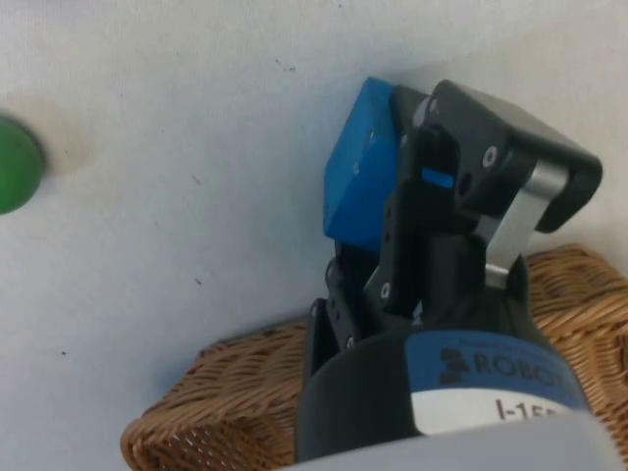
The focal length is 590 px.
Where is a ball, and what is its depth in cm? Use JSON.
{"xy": [15, 165], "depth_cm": 24.7}
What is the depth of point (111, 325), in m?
0.36
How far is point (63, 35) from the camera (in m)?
0.24
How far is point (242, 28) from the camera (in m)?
0.23
